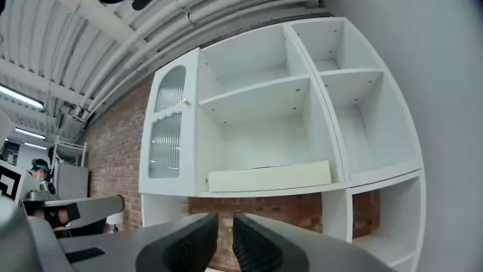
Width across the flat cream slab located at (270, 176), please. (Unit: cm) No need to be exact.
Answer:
Measured across, the flat cream slab located at (270, 176) comes to 6 centimetres.
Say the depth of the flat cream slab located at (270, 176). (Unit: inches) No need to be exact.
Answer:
In this image, the depth of the flat cream slab located at (270, 176) is roughly 12 inches.
